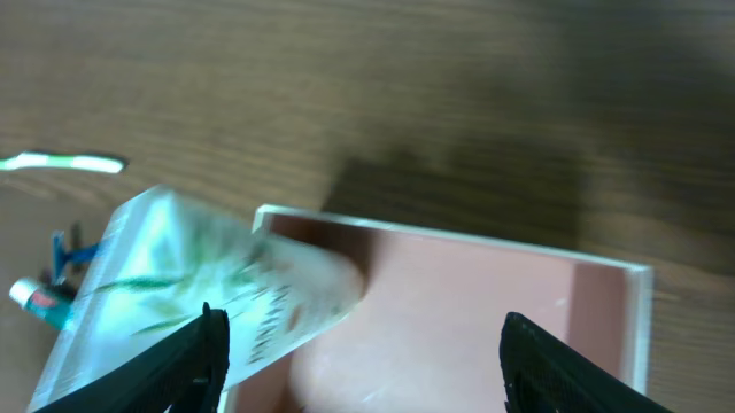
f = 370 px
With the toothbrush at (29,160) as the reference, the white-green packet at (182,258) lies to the right in the picture.
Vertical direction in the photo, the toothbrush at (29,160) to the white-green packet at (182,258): down.
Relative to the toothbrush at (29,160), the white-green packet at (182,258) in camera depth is closer.
